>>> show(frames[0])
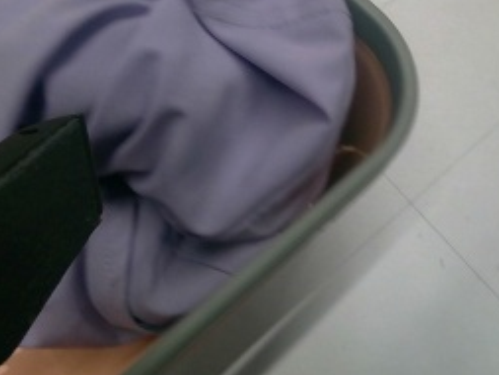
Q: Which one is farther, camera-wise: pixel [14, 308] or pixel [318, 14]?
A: Pixel [318, 14] is deeper.
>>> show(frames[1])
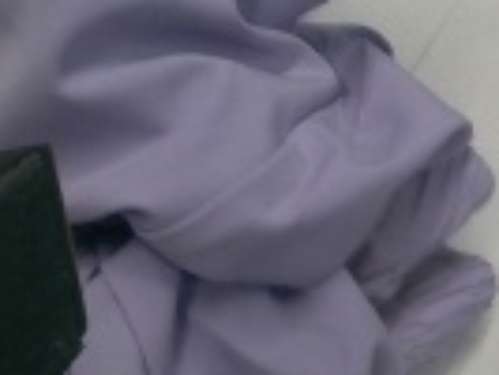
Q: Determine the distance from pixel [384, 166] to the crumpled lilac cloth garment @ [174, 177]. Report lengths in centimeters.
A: I get 4.1 centimeters.
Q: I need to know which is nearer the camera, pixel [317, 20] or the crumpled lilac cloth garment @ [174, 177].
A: The closer one is the crumpled lilac cloth garment @ [174, 177].
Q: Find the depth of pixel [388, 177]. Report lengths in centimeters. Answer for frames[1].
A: Roughly 15.8 centimeters from the viewpoint.
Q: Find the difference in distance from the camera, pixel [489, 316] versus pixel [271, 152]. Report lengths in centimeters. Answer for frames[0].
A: About 6.3 centimeters further away.
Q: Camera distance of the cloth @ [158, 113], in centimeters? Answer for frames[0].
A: The depth is 11.2 centimeters.
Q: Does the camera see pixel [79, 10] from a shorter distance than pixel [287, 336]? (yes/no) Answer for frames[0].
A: yes
